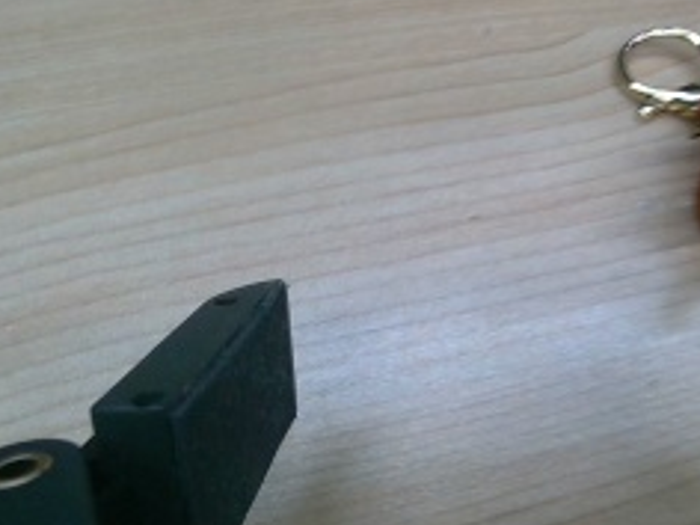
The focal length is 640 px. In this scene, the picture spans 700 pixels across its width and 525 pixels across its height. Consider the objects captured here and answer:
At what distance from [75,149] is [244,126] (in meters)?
0.038

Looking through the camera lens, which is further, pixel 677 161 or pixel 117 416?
pixel 677 161

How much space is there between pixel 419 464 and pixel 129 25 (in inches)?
5.44

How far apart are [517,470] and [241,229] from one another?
0.246ft

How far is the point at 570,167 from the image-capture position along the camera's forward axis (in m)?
0.139

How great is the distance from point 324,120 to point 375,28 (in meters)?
0.034

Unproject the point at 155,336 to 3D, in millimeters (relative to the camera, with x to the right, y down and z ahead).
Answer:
(-37, 14, 131)

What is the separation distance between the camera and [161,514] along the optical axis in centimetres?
6.7

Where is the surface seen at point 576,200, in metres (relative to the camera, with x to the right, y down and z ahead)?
(0.049, -0.014, 0.134)

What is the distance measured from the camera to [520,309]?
123mm

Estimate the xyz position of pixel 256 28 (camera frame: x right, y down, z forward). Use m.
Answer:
(-0.023, -0.061, 0.175)

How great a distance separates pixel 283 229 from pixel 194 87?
50mm

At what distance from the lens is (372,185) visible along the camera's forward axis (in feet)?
0.470

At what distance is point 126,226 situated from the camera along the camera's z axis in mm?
146

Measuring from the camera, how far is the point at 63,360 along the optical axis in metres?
0.131

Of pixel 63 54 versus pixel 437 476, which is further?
pixel 63 54

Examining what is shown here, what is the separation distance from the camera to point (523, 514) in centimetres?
10.3

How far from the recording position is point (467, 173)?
14.2 cm

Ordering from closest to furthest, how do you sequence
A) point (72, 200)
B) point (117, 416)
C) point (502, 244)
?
point (117, 416) → point (502, 244) → point (72, 200)

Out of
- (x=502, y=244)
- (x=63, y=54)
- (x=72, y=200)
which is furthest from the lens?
(x=63, y=54)

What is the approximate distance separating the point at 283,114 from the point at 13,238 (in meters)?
0.063

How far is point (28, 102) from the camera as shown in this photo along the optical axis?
16.9 cm

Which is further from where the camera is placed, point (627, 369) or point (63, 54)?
point (63, 54)
